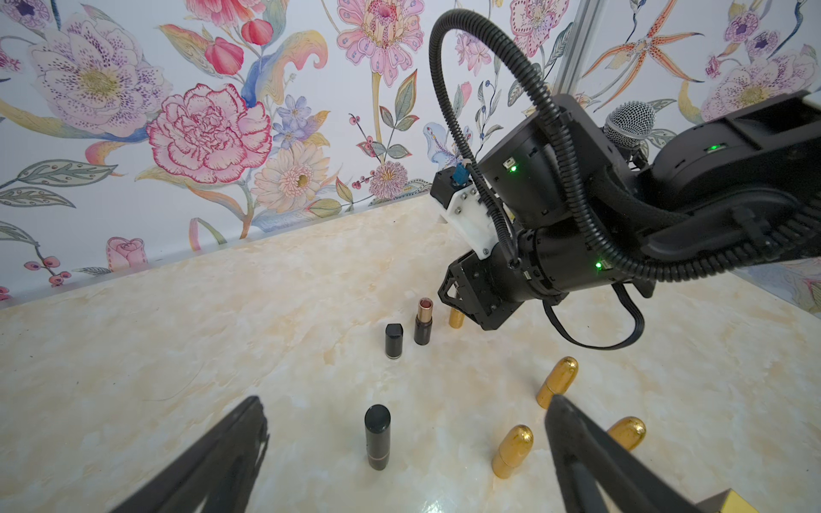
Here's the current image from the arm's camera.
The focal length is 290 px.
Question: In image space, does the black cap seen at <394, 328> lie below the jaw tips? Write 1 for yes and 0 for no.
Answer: 0

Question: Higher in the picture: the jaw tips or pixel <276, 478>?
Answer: the jaw tips

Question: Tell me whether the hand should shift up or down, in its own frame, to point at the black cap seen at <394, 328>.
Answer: down

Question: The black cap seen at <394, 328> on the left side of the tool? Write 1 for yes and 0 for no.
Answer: 1

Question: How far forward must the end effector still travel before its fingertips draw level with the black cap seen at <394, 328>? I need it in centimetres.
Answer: 19.2

